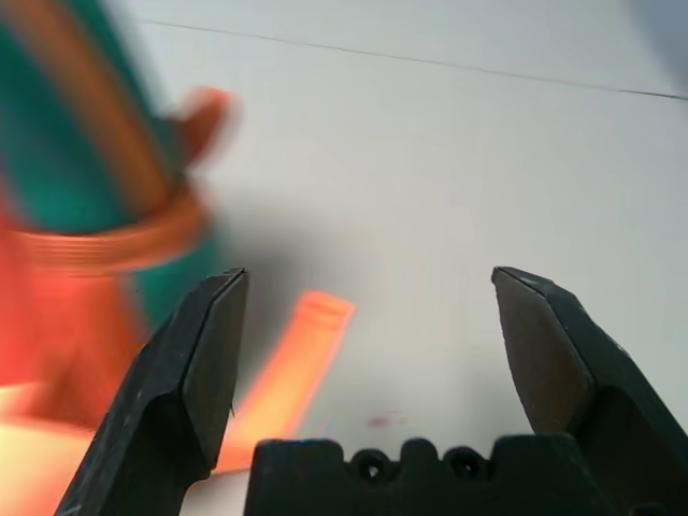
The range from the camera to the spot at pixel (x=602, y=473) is 3.1 inches.
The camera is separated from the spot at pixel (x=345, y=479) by 2.4 inches.
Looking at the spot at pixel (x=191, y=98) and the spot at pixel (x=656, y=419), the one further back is the spot at pixel (x=191, y=98).
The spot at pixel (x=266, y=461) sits 2.5 inches from the camera.
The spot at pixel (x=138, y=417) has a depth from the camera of 2.6 inches.
